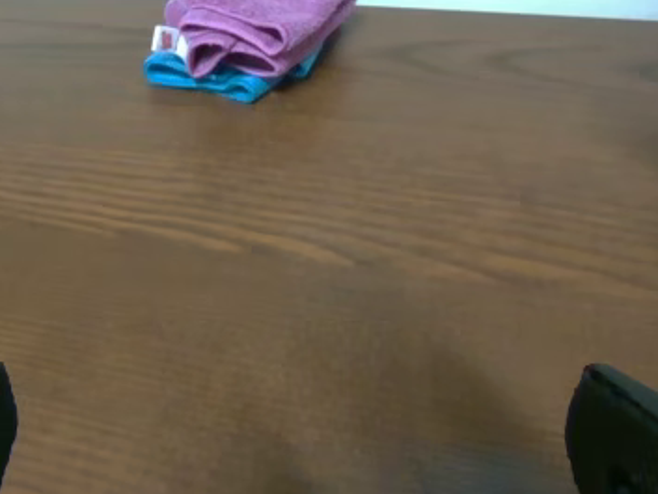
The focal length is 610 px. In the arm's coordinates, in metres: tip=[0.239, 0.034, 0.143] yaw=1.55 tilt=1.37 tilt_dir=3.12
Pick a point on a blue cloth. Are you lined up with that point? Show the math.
Blue cloth: at (241, 86)
Spot straight below the gripper: below the picture
Offset right in the picture ≈ -0.037 m
Offset up in the picture ≈ 0.354 m
Picture right, in the arm's axes = (cos(yaw), sin(yaw)) = (cos(1.55), sin(1.55)) = (0.021, 1.000)
Picture up, in the arm's axes = (-sin(yaw), cos(yaw)) = (-1.000, 0.021)
Move = offset right × picture right + offset up × picture up = -0.037 × (0.021, 1.000) + 0.354 × (-1.000, 0.021) = (-0.355, -0.030) m
Goal = tip + move = (0.239, 0.034) + (-0.355, -0.030) = (-0.116, 0.004) m
Distance to move = √((-0.355)² + (-0.030)²) = 0.356 m
Lined up (within 0.02 m)? 0.356 ≥ 0.02, so no
